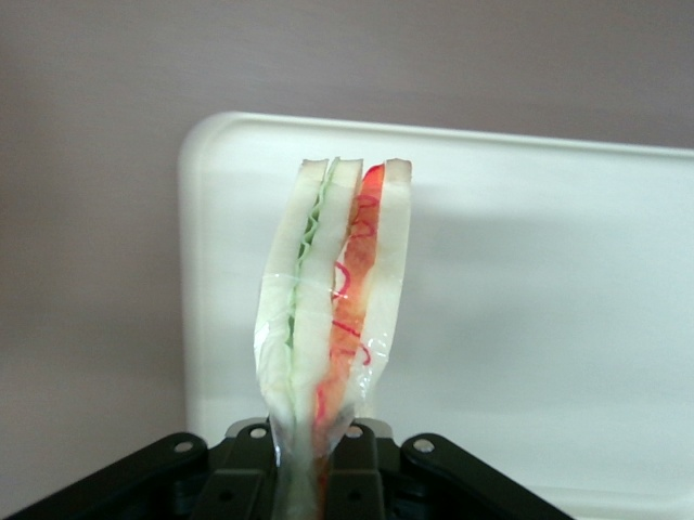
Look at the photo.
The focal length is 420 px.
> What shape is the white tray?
The white tray looks rectangular with rounded corners.
> Is the camera closer to pixel x=52, y=385 than to pixel x=286, y=358? (Y/N)
N.
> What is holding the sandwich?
The sandwich is held between the black jaws of the gripper.
> which one closer to camera, pixel x=305, y=122 or pixel x=338, y=296?
Pixel x=338, y=296 is in front.
> At what distance from the camera does the sandwich at pixel x=330, y=314 appear?
The sandwich at pixel x=330, y=314 sits about 128 millimeters away.
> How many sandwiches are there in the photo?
Just one.
